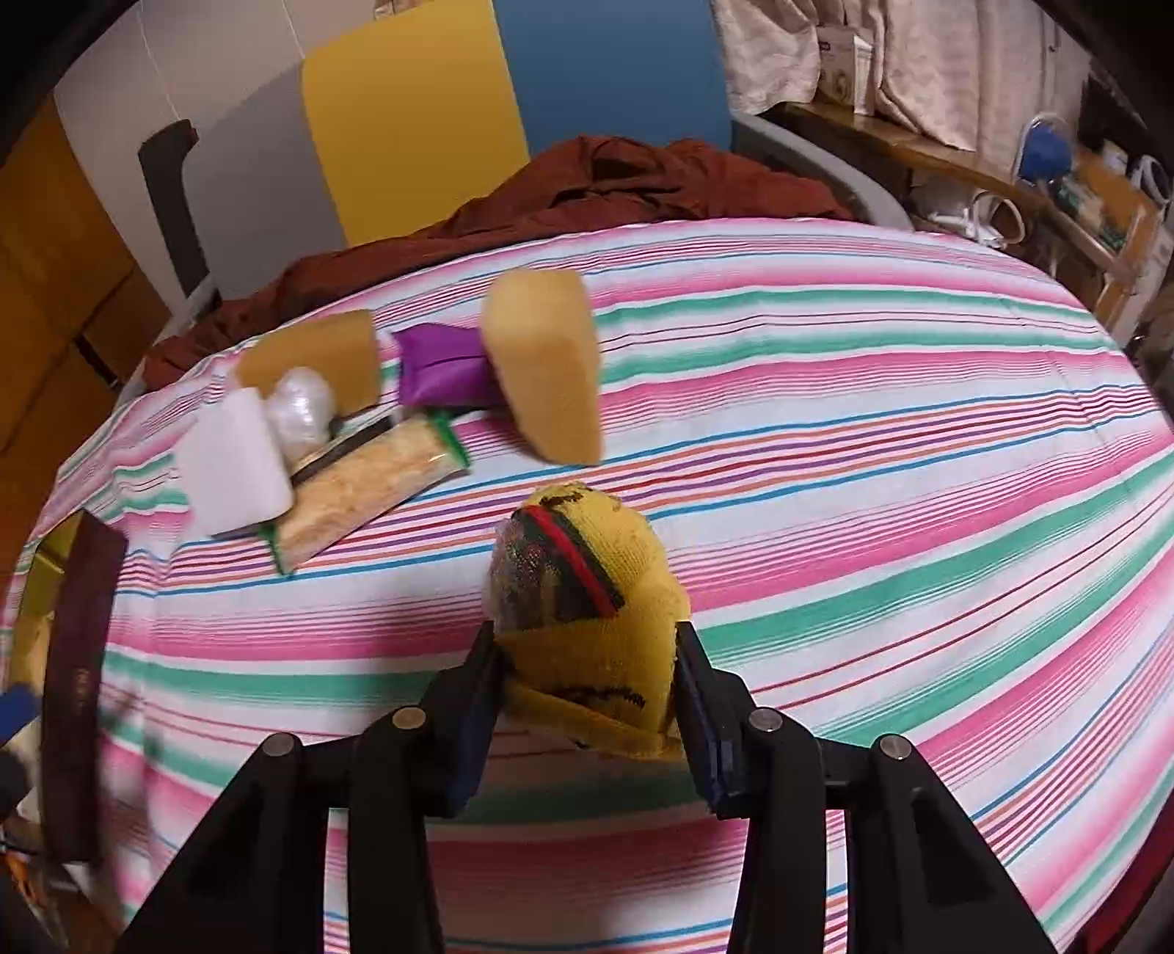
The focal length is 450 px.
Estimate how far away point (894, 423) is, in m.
0.17
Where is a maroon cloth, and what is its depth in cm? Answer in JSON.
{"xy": [588, 183], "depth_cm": 37.9}
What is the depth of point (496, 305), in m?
0.15
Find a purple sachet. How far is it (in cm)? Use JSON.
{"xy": [446, 369], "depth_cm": 18.4}
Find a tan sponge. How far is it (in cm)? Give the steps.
Location: (536, 316)
Opposite edges: (495, 368), (599, 365)
Size in the image = √((599 − 495)² + (368 − 365)²) = 104 px
Real size ≈ 3.7 cm
Depth = focal length × real size ÷ size in the image = 450 × 3.7 ÷ 104 = 16.0 cm
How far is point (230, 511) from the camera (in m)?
0.17
